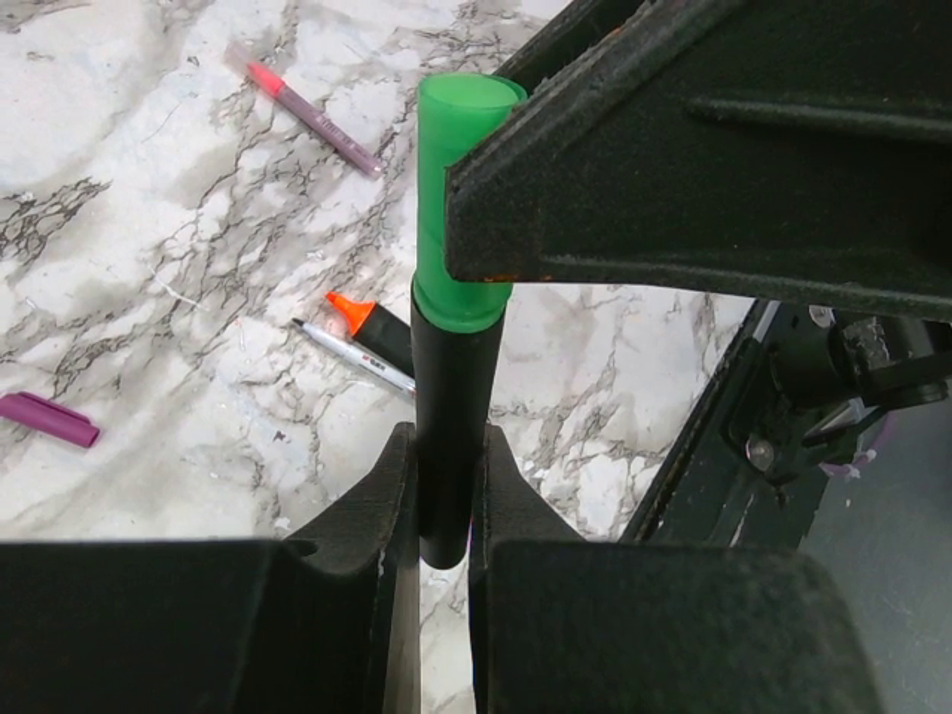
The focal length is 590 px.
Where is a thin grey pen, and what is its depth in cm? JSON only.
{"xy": [350, 357], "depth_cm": 34.7}
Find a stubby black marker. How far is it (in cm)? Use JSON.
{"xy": [451, 372], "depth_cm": 10.1}
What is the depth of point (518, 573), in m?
0.033
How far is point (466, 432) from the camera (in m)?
0.114
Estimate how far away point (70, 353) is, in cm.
29.0
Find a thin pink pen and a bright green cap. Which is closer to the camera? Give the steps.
Thin pink pen: pixel (305, 107), depth ≈ 37.7 cm
Bright green cap: pixel (433, 186), depth ≈ 8.1 cm
Depths: 8.1 < 37.7
Closer: bright green cap
